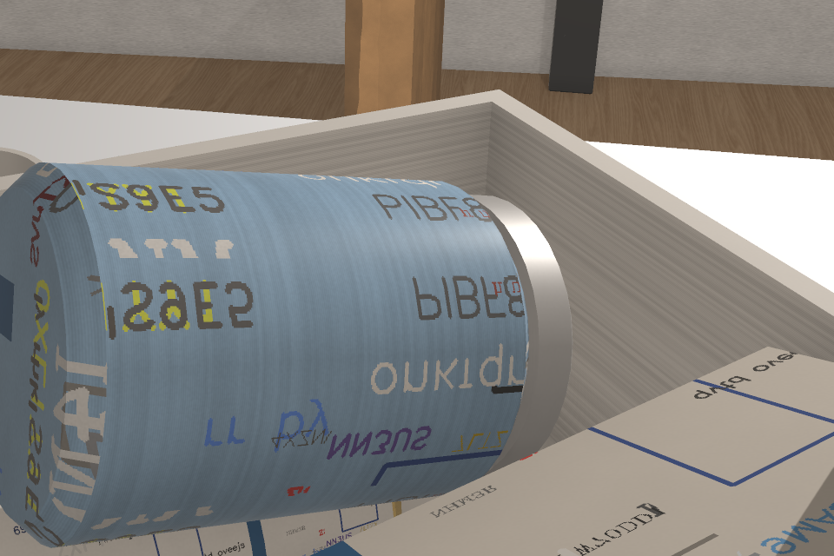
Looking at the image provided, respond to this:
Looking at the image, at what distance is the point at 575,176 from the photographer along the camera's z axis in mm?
405

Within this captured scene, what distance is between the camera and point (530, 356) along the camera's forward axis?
30.2cm

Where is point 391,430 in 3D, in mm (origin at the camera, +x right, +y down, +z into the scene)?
(-6, 35, 278)

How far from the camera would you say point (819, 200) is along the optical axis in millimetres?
659

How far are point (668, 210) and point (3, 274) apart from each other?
0.196m

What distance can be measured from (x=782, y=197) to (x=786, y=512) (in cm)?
46.2

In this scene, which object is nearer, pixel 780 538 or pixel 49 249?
pixel 780 538

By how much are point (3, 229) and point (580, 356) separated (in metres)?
0.219

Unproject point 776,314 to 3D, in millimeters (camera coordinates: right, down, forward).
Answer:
(100, 10, 335)

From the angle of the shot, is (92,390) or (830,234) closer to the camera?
(92,390)

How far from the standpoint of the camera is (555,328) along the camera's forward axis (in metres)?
0.305

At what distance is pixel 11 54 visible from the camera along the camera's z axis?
2876 millimetres

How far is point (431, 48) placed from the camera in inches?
82.49

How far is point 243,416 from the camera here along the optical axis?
25.4cm

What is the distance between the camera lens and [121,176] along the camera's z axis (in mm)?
263

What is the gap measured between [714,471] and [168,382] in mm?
114

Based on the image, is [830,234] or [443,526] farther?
[830,234]
